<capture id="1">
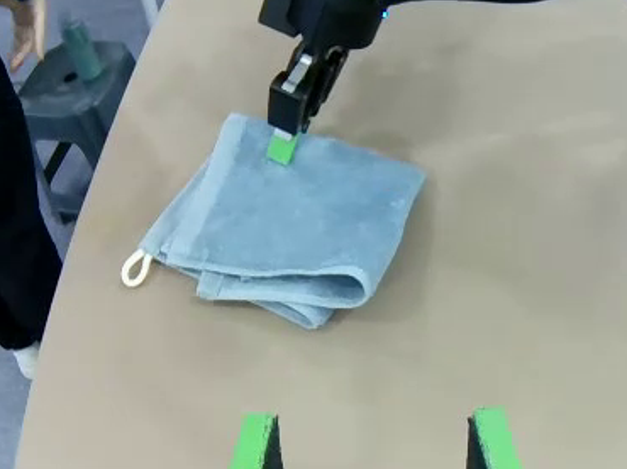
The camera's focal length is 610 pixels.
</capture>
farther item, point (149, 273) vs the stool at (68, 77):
the stool at (68, 77)
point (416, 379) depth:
44cm
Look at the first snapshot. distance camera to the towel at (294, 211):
53cm
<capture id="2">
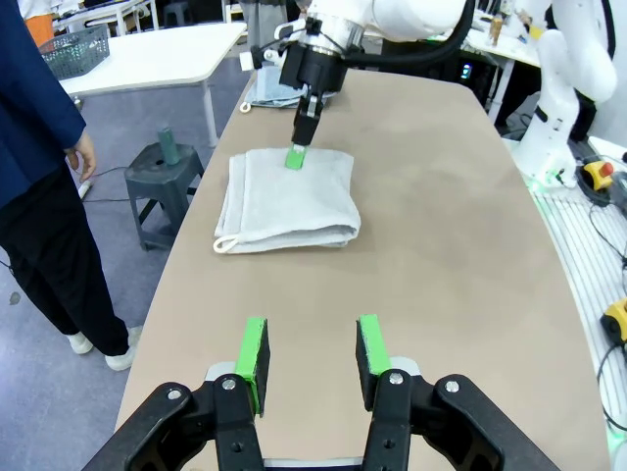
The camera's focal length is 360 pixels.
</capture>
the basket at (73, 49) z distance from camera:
91cm
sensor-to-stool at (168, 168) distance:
132cm
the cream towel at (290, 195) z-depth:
50cm
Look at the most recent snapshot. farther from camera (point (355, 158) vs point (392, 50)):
point (392, 50)
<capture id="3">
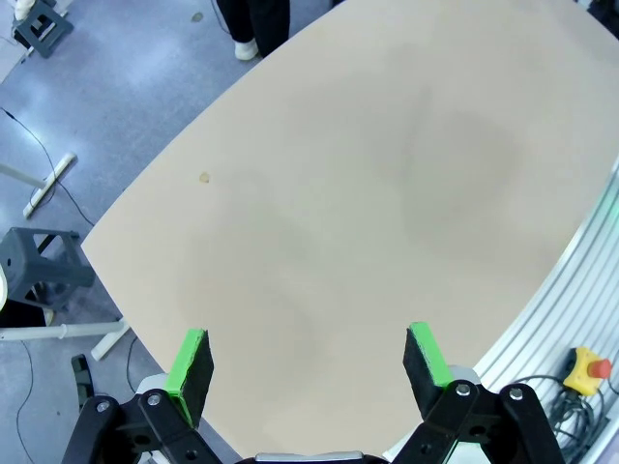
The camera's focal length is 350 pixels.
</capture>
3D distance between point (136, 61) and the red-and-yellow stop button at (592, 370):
237cm
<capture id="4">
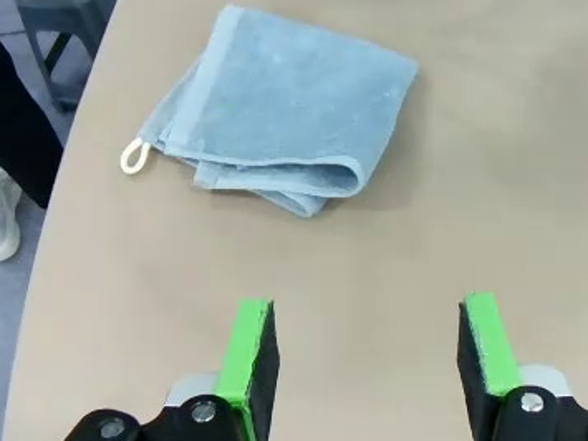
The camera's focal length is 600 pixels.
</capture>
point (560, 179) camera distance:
47cm
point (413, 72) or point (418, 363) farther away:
point (413, 72)
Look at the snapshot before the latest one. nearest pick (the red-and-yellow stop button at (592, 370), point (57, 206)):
the red-and-yellow stop button at (592, 370)
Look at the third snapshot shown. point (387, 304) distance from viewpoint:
48cm
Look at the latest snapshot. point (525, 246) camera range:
45cm
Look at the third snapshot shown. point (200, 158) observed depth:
55cm
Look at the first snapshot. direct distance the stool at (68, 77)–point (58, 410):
116cm
